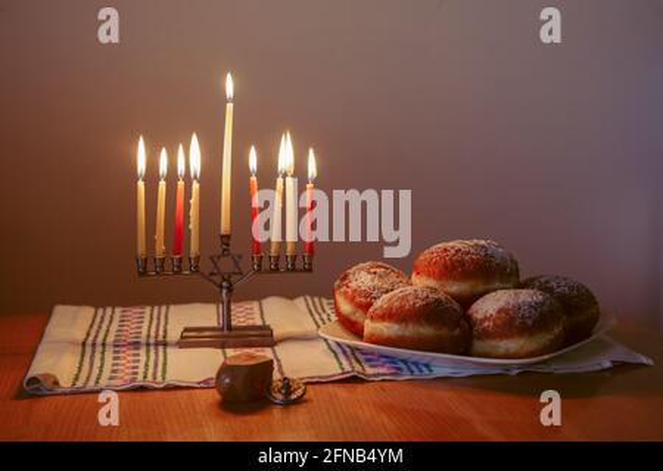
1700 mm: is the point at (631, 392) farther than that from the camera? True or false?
false

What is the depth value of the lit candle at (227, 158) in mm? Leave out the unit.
1111

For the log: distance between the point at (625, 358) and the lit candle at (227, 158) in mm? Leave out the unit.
380

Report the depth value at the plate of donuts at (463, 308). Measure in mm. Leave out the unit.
1043

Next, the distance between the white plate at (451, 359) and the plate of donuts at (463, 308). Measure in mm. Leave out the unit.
67

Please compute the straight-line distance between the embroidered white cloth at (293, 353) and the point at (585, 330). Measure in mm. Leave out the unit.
245

